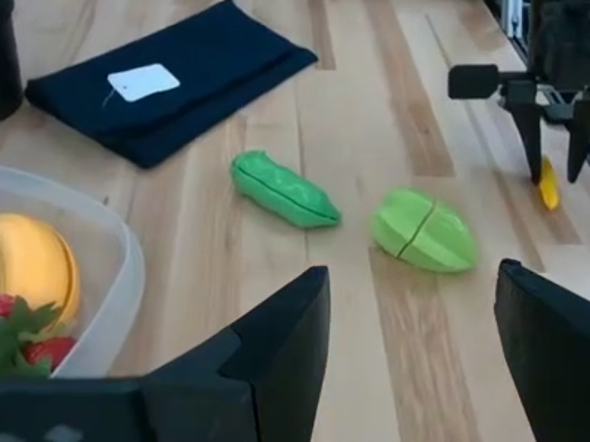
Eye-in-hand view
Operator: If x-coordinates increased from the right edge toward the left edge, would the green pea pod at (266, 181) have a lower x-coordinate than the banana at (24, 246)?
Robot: yes
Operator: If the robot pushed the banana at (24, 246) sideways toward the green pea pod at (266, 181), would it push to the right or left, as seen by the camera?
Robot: right
